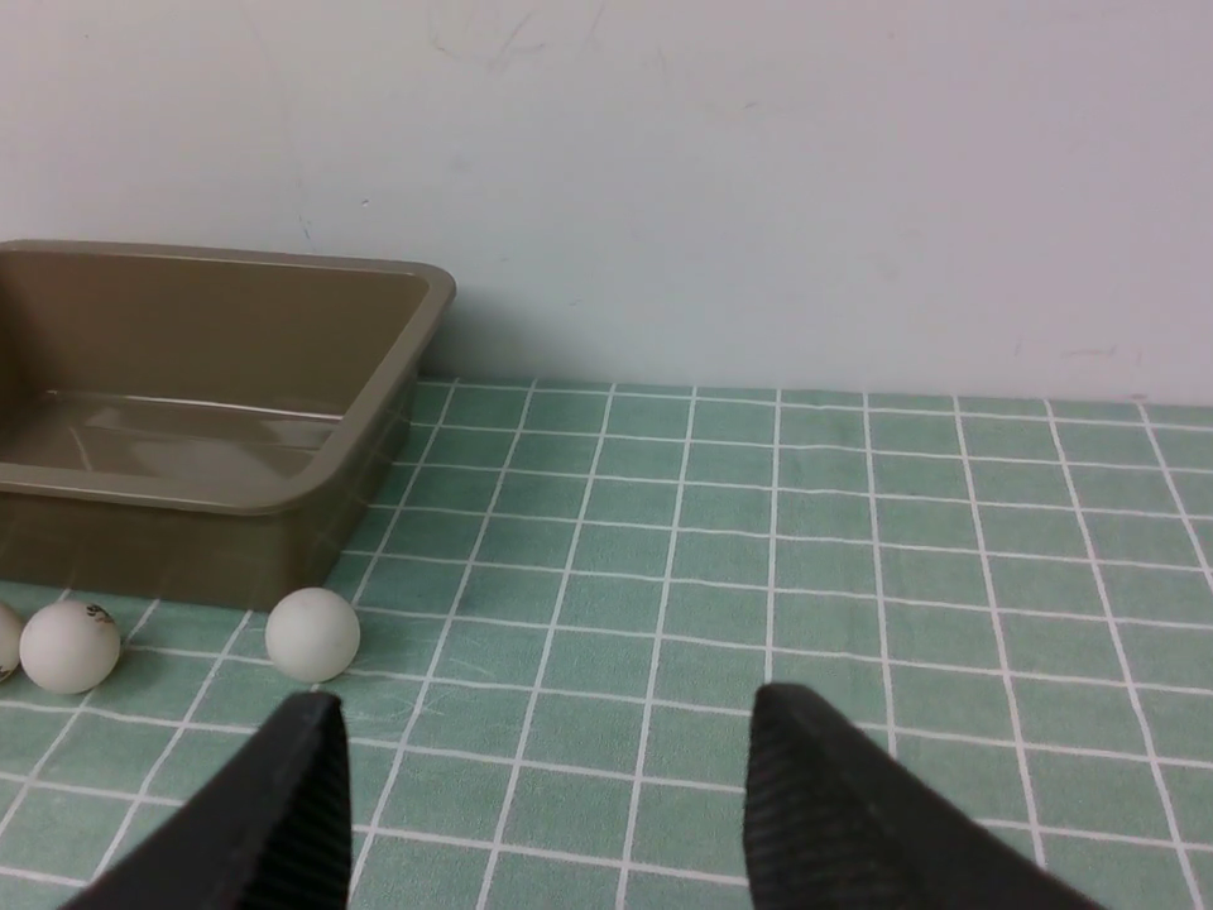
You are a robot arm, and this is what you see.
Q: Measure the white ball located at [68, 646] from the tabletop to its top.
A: Its top is 0.036 m up.
